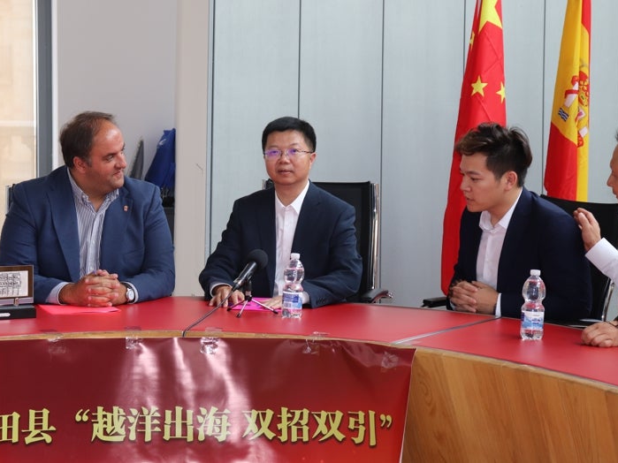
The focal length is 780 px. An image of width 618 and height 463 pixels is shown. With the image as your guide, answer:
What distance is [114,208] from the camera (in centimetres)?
287

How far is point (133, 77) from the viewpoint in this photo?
241 inches

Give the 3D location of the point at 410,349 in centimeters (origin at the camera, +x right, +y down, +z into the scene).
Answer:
(26, 30, 201)

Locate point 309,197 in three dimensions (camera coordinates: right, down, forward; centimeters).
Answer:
(0, -13, 300)

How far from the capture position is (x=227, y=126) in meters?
4.32

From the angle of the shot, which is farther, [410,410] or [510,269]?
[510,269]

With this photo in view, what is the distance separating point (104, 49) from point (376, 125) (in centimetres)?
251

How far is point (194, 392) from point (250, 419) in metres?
0.16

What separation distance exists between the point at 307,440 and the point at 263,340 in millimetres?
280

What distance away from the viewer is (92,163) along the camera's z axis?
9.16ft

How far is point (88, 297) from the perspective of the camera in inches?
99.7

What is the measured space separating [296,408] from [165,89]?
183 inches

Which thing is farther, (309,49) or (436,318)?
(309,49)

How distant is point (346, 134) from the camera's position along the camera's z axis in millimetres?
4531

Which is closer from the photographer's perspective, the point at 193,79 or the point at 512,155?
the point at 512,155

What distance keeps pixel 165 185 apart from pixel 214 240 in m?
1.84

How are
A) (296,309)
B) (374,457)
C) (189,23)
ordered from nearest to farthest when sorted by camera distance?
(374,457) → (296,309) → (189,23)

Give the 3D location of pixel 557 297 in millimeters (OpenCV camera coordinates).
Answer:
(828, 220, 2611)

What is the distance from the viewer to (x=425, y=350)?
79.3 inches

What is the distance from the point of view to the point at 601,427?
5.46ft

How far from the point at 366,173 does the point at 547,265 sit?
2059 millimetres

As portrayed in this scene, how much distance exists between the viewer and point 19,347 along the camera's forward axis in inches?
77.7

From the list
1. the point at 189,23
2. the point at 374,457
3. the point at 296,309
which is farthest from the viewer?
the point at 189,23
